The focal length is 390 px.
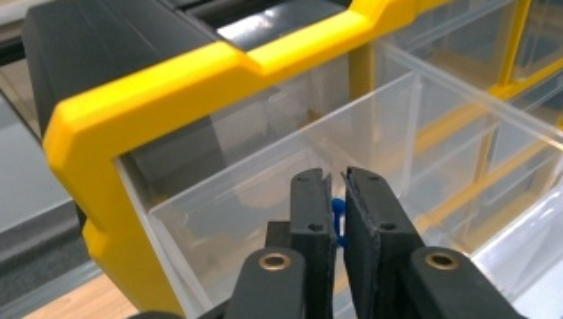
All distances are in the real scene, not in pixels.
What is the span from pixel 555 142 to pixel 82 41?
180 millimetres

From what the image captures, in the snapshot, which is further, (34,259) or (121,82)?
(34,259)

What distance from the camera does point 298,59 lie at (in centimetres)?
14.8

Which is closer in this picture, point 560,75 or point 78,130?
point 78,130

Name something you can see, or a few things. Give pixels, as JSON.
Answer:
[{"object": "blue pin", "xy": [335, 208]}]

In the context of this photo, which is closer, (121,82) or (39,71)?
(121,82)

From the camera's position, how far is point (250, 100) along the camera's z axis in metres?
0.160

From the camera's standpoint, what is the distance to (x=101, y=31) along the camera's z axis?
0.171 meters

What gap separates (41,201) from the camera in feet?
4.532

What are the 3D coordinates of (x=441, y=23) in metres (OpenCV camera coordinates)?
(0.077, -0.064, 0.184)

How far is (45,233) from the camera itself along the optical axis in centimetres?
141.9

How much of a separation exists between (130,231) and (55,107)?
0.163 feet

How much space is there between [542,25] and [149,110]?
0.828 feet

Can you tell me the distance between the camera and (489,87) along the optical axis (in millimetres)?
256

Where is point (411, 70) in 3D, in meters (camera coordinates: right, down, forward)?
(0.053, -0.036, 0.155)

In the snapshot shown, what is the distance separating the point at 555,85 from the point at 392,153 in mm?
203

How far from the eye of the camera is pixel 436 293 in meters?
0.061

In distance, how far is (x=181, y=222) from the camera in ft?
0.418
